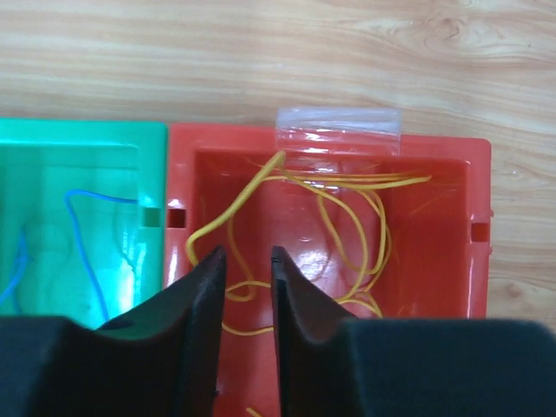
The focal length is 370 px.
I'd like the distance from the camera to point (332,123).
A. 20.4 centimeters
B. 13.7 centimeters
B.
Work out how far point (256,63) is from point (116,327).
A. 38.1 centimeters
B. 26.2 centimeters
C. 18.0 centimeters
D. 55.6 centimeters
C.
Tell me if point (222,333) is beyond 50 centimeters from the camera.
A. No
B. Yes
A.
